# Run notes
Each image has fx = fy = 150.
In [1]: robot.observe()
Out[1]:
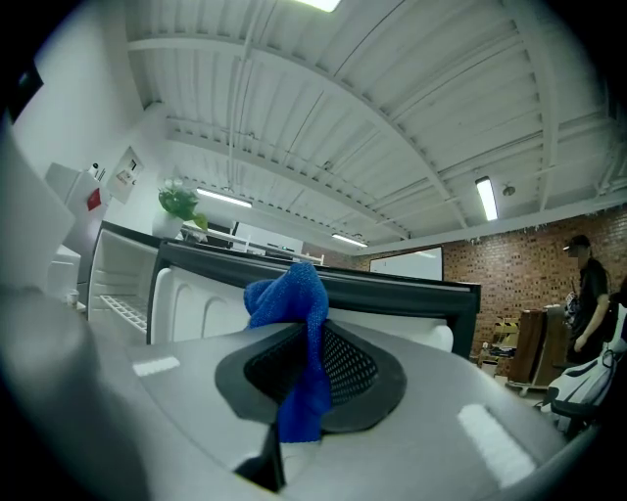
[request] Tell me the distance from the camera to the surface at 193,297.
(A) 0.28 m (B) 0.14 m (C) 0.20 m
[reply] B
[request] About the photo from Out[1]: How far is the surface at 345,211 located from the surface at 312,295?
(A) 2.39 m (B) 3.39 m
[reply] B
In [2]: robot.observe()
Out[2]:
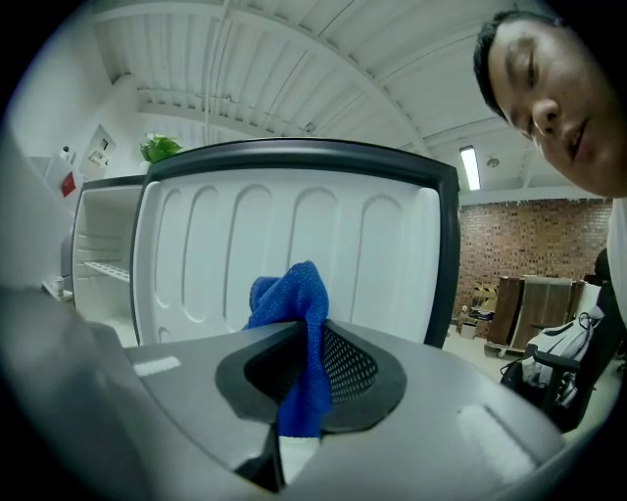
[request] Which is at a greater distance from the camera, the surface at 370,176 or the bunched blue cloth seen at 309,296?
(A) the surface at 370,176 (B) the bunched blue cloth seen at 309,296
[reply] A
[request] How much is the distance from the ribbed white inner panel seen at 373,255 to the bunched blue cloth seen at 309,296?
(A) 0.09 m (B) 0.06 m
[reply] B
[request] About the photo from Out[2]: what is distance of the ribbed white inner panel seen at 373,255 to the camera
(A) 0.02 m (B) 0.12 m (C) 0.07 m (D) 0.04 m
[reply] B
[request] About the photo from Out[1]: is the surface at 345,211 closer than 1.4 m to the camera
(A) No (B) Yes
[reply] A
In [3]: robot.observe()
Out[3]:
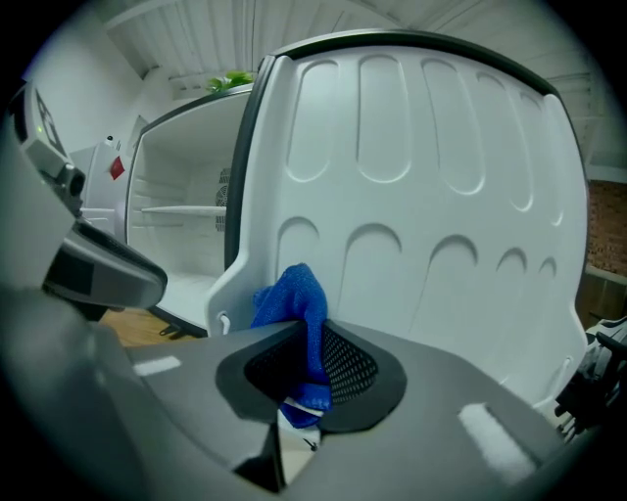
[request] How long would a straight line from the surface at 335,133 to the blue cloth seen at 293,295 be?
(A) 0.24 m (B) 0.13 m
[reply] B
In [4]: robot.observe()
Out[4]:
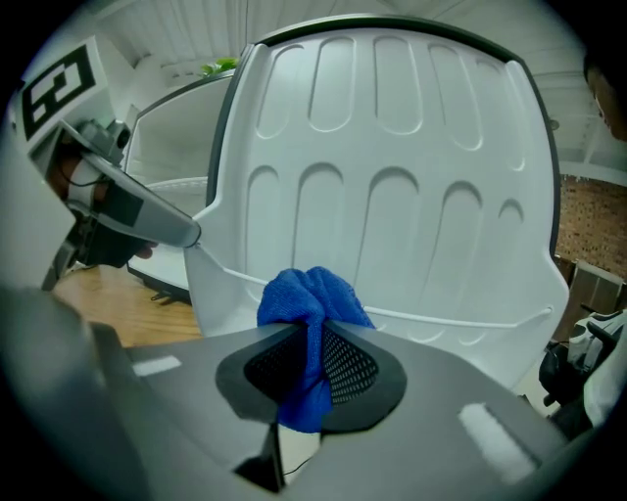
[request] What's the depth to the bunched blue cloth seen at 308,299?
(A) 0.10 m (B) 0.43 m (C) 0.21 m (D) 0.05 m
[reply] A
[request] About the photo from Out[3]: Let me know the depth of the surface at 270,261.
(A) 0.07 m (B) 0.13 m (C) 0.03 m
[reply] B
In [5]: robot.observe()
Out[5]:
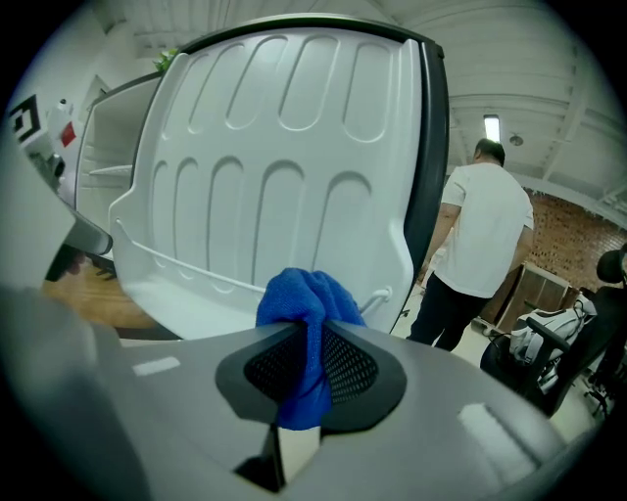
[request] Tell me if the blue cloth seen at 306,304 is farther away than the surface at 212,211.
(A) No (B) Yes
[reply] A
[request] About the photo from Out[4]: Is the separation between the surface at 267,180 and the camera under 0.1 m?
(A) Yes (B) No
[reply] B
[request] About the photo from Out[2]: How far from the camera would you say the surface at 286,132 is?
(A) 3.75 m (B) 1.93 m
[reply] B
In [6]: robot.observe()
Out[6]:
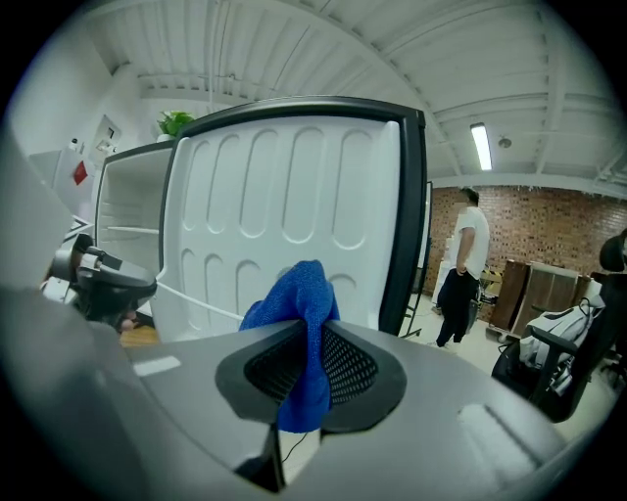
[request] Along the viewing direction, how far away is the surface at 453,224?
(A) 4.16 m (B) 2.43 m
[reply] B
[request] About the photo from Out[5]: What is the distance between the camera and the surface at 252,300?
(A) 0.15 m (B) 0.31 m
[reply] A
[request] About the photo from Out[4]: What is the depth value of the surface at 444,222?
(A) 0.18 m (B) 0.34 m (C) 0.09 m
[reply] C
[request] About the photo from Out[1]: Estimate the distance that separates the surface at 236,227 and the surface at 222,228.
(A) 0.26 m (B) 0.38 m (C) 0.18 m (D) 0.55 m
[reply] D
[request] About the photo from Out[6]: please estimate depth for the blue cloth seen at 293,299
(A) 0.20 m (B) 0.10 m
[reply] B
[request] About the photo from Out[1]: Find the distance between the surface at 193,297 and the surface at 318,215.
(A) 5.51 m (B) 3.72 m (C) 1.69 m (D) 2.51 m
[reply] B
